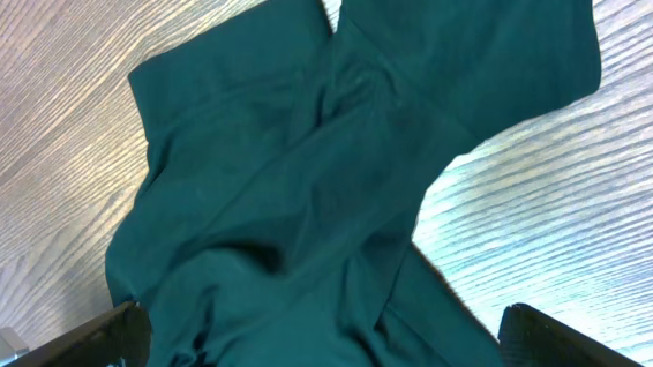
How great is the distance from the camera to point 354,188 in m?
0.298

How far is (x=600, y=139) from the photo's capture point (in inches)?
9.51

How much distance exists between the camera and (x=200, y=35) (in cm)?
31.5

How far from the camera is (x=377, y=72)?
0.271 metres

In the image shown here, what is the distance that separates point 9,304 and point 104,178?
257mm

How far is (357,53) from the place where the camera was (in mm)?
273

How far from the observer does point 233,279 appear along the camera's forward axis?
35.0 centimetres

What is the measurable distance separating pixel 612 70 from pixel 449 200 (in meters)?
0.129

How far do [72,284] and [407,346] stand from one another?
0.384 m

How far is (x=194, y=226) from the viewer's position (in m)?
0.349

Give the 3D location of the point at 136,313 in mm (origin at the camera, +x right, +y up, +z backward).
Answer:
(-45, -31, -89)

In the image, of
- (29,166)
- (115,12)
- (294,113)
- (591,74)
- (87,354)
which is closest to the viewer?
(87,354)

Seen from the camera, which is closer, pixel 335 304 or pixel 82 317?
pixel 335 304

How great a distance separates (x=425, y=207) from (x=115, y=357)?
239 mm

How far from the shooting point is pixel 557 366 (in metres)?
0.073

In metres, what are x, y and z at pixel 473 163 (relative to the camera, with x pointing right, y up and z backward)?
(0.105, 0.014, -0.269)

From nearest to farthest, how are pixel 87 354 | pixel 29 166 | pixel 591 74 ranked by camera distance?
pixel 87 354, pixel 591 74, pixel 29 166

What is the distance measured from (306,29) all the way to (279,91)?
52 millimetres

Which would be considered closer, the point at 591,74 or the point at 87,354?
the point at 87,354

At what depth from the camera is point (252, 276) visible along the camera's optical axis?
0.343 metres

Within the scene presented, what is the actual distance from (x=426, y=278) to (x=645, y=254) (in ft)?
0.472

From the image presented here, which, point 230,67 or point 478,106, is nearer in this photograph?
point 478,106

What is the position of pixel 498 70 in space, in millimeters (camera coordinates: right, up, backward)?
(114, 74, -247)
